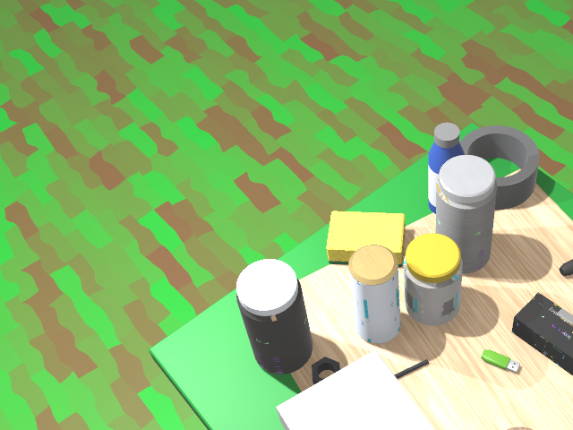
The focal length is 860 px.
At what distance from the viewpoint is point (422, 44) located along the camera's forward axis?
2326mm

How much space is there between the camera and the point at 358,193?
6.675ft

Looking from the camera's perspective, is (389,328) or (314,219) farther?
(314,219)

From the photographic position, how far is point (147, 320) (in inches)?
74.44

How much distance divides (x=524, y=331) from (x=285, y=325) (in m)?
0.278

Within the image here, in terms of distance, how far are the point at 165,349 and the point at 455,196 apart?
0.394m

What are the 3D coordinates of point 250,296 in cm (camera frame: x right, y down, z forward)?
(-3.8, 8.6, 91.2)

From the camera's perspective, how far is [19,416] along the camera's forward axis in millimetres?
1785

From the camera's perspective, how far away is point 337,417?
0.928 metres

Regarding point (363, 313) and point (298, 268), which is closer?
point (363, 313)

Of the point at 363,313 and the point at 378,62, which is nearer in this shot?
the point at 363,313

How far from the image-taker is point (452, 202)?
3.164ft

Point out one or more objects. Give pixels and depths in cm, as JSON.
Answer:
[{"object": "can", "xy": [375, 293], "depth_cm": 93.0}, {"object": "jar", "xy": [467, 208], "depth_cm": 95.9}]

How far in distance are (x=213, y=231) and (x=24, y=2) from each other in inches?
45.26

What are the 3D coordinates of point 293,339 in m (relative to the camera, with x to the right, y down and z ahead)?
(0.007, 0.138, 0.955)

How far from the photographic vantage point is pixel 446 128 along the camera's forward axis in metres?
1.033

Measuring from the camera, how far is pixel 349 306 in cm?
105.7

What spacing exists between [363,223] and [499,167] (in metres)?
0.216
